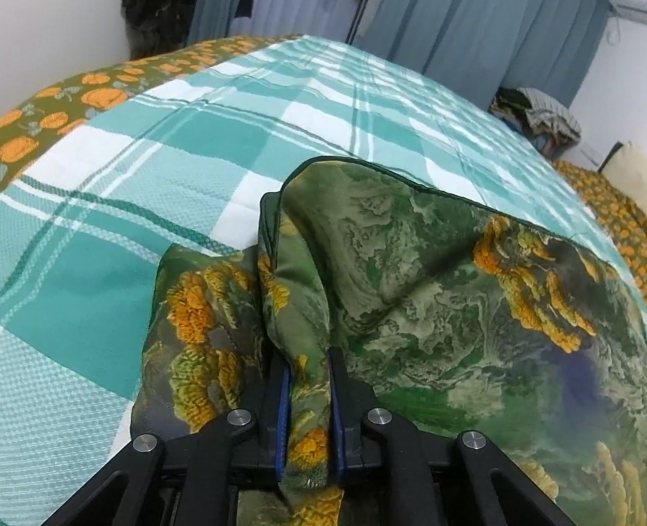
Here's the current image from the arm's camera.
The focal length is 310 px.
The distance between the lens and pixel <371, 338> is 4.9 in.
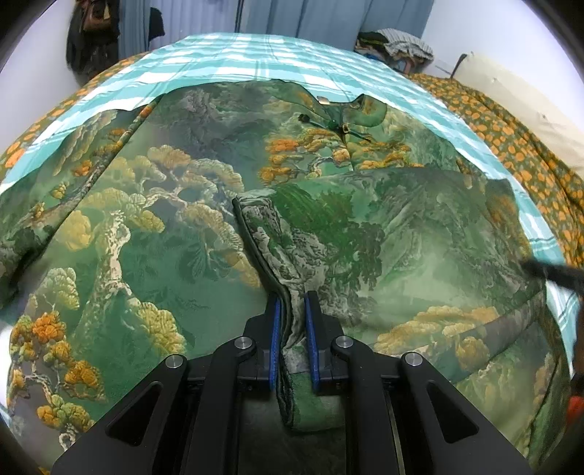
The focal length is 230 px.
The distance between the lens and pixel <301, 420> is 2.4 in.
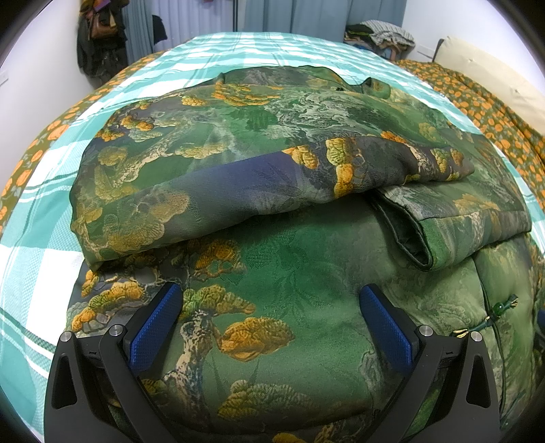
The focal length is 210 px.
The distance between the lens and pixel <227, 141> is 4.3 in.
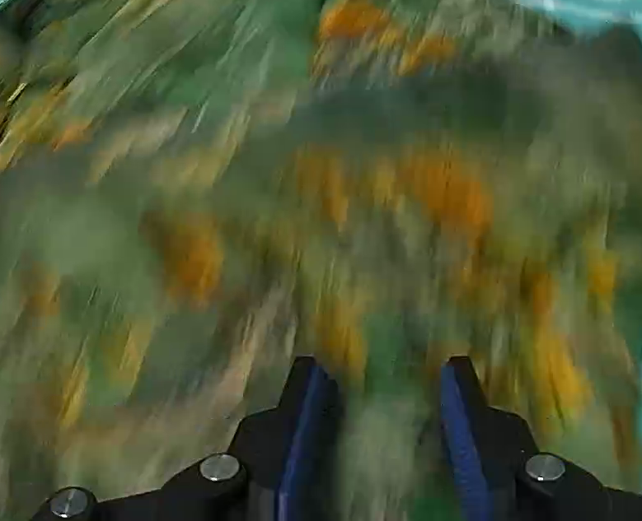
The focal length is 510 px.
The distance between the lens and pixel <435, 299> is 4.0 in.
